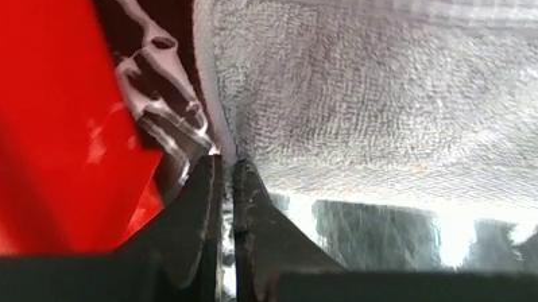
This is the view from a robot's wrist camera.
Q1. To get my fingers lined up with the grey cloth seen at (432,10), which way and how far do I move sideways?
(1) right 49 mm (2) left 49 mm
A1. 1

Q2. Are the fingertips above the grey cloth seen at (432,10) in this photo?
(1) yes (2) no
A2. 2

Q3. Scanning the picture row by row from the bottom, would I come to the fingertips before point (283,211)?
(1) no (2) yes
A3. 1

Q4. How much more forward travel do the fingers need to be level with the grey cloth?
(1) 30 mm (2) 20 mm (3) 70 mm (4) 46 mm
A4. 2

